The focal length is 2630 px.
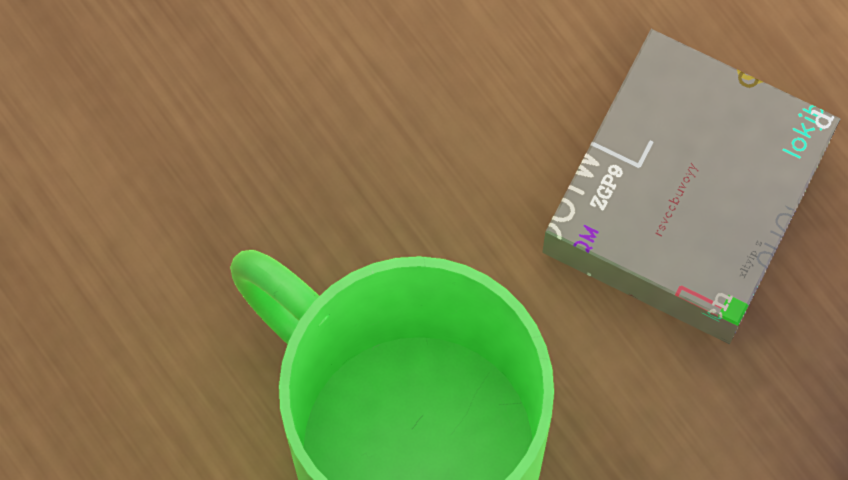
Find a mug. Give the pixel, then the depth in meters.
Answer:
[405, 371], 0.881 meters

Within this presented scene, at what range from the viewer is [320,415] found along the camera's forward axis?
877 mm

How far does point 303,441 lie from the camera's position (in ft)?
2.86

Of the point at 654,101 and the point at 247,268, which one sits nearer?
the point at 247,268

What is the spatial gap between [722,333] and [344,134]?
147 mm

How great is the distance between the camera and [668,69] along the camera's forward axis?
88.6 cm

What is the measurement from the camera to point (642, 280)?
86.8cm

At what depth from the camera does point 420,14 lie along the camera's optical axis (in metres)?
0.92

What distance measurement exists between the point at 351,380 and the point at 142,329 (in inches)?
2.90

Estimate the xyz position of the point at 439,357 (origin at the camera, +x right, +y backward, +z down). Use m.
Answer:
(0.005, -0.882, 0.039)

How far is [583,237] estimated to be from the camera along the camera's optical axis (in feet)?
2.85

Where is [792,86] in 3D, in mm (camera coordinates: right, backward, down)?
(128, -913, -53)

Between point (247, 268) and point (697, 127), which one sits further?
point (697, 127)

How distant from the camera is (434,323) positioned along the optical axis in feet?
2.83

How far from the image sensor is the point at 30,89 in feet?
3.00

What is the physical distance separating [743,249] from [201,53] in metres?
0.20

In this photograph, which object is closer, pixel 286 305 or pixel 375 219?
pixel 286 305
